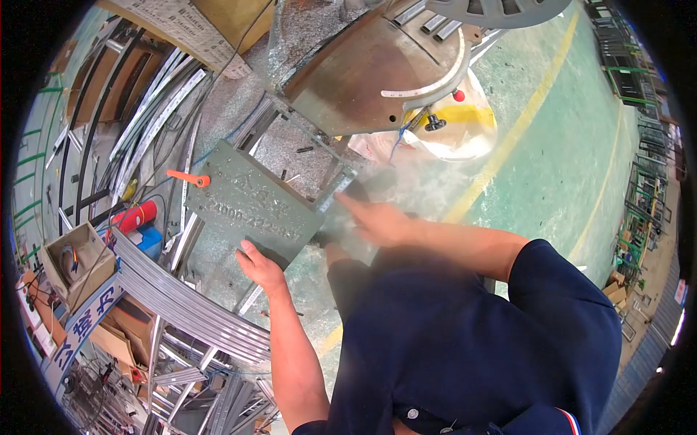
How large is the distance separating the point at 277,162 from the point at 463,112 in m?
0.939

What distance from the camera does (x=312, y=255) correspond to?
1.313 metres

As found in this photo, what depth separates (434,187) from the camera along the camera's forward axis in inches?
50.24

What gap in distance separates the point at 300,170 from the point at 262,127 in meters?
0.732

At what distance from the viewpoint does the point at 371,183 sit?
4.066ft

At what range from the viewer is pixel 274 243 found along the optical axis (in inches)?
17.24

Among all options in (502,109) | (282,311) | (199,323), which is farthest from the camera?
(502,109)

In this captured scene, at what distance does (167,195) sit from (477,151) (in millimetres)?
1645

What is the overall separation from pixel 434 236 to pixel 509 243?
14.7 centimetres

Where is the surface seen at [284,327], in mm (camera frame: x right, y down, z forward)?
(-130, 191, 383)

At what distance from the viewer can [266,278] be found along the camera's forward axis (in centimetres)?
41.5

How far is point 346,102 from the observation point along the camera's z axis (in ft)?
1.364

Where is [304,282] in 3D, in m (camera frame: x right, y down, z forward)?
(-0.303, 0.351, 1.372)

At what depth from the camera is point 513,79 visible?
1.030 metres

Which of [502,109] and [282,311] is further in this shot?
[502,109]

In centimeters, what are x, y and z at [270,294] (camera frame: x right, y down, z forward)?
(-16.6, 13.4, 41.7)

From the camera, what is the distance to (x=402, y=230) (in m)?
0.443

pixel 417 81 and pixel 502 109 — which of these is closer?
pixel 417 81

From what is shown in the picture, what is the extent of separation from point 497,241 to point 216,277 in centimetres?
151.6

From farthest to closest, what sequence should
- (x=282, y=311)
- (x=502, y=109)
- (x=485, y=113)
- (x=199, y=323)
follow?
(x=502, y=109)
(x=485, y=113)
(x=199, y=323)
(x=282, y=311)

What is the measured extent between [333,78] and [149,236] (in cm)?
157.6

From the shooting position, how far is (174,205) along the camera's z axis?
1.053 meters
